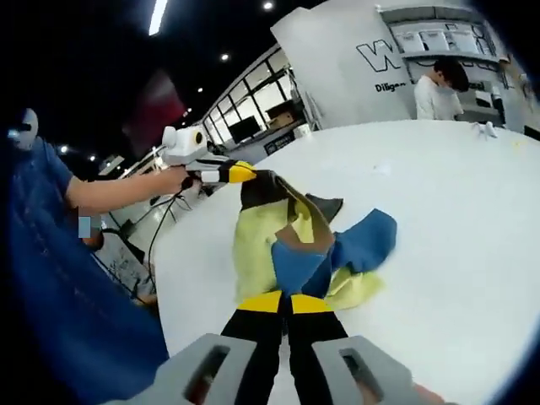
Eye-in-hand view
How far off is point (192, 315) from point (231, 271), in cm? A rough figure will do. -> 12cm.
Need to know if point (192, 315) is further from the camera than point (130, 211). Write 1 for yes and 0 for no. -> 0
Going by depth from the camera, is point (337, 173) the nearer one relative to point (417, 123)? Write 1 for yes and 0 for no. -> 1
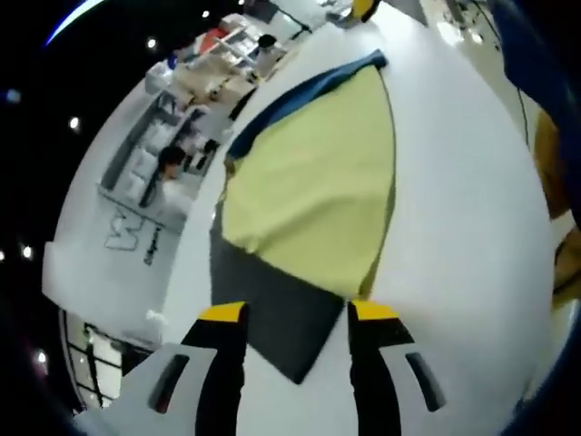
How far off is point (174, 158) from point (386, 211), in cm? A rough figure will do. -> 153cm.
Need to know if point (297, 371) is further from the camera than point (229, 161). Write 1 for yes and 0 for no. -> 0
Going by depth from the camera, is point (174, 158) the nearer one relative to point (404, 267)? Write 1 for yes and 0 for no. -> 0
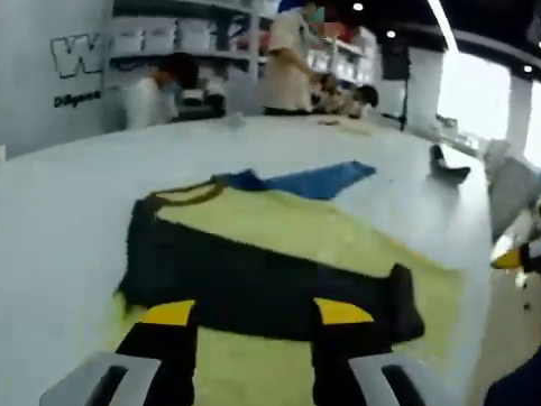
How far off is point (423, 234) from point (311, 239), in cm? A rough figure will do. -> 21cm.
Need to know if point (399, 199) is further from the camera than point (80, 101). Write 1 for yes and 0 for no. -> 0
Going by depth from the camera, is point (93, 112) the nearer one relative to point (109, 238)? Write 1 for yes and 0 for no. -> 0
